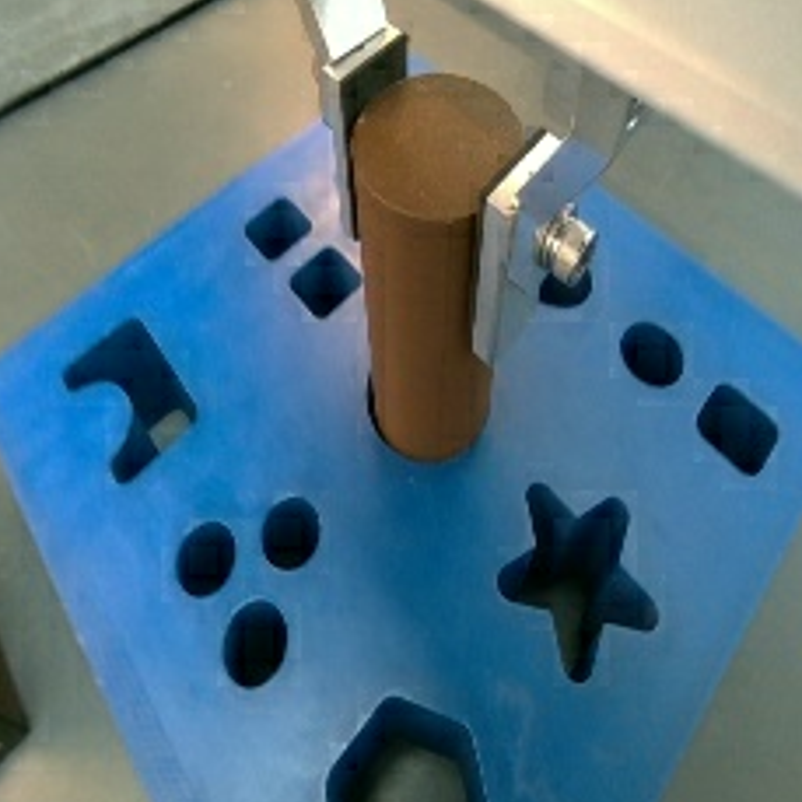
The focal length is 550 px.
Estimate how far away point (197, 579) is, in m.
0.17
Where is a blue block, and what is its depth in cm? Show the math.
Position in the image: (243, 569)
Endpoints: (37, 330), (718, 675)
Apparent size = √((718 − 37)² + (675 − 330)²) = 763 px
True size ≈ 24.5 cm
Depth = focal length × true size ÷ apparent size = 550 × 24.5 ÷ 763 = 17.7 cm
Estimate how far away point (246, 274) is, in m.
0.22
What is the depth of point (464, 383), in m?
0.15
